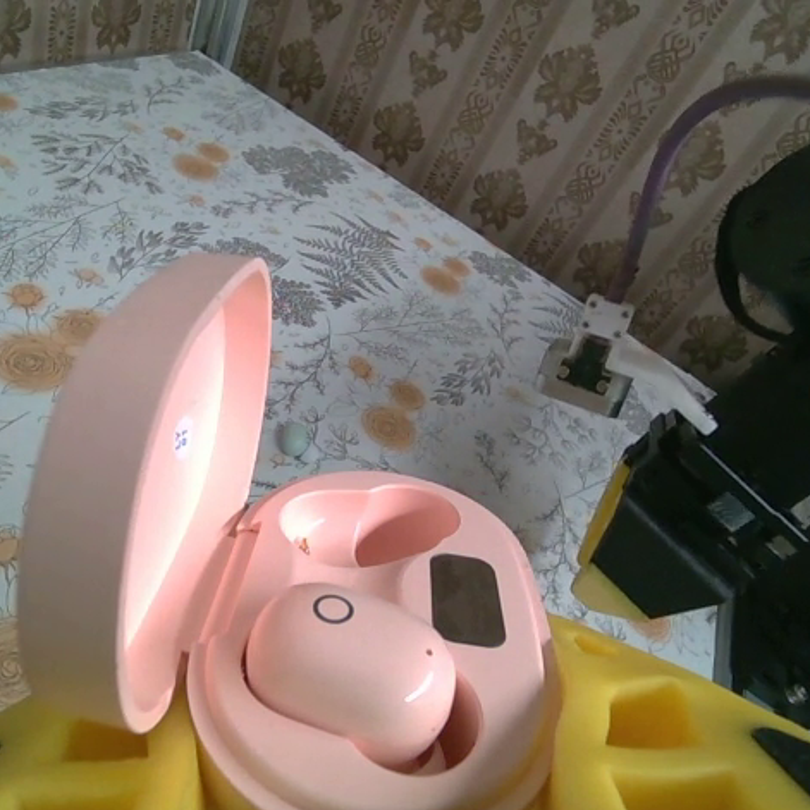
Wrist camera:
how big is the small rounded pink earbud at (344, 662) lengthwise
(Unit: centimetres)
2.1

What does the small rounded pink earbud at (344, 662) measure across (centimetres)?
1.4

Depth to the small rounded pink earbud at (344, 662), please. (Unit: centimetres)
6.2

